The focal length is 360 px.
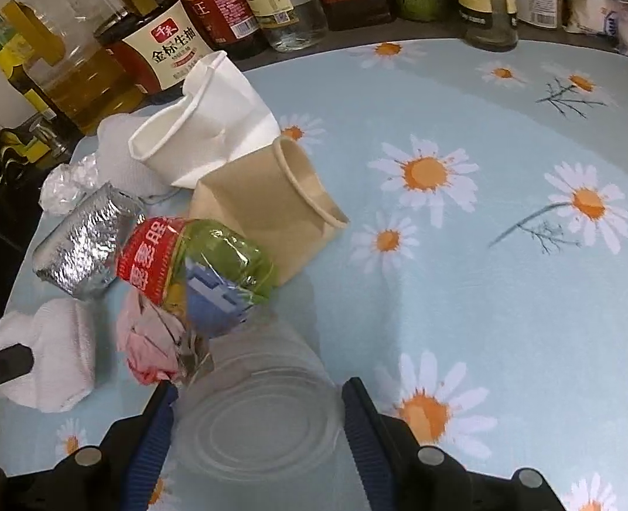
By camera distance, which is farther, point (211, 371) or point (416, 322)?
point (416, 322)

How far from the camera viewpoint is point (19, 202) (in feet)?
1.466

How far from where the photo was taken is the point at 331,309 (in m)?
0.180

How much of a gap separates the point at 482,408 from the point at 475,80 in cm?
22.9

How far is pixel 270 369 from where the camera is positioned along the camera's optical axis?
9.7cm

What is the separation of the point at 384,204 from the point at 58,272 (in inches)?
8.31

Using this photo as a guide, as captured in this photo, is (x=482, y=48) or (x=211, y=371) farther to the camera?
(x=482, y=48)

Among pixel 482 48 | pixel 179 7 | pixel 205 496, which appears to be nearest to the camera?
pixel 205 496

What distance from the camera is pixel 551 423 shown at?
122 millimetres

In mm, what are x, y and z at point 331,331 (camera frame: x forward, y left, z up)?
(174, -9, -37)

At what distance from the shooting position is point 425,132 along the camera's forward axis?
0.221 metres

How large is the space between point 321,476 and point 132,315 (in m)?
0.122

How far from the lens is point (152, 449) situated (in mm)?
76

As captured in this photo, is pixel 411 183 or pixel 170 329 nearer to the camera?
pixel 170 329

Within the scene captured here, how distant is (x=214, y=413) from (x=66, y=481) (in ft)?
0.165

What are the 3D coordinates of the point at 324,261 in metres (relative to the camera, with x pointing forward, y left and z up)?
(0.194, -0.006, -0.003)

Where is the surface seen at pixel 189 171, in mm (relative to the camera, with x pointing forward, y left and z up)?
(201, 72, 51)

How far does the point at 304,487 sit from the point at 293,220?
12.4 cm

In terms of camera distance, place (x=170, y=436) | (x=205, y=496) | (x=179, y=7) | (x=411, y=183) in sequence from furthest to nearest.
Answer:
(x=179, y=7), (x=411, y=183), (x=205, y=496), (x=170, y=436)

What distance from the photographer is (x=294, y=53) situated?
0.318m

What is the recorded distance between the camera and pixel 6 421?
0.667 ft

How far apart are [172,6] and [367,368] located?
14.04 inches

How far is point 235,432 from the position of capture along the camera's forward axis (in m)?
0.101
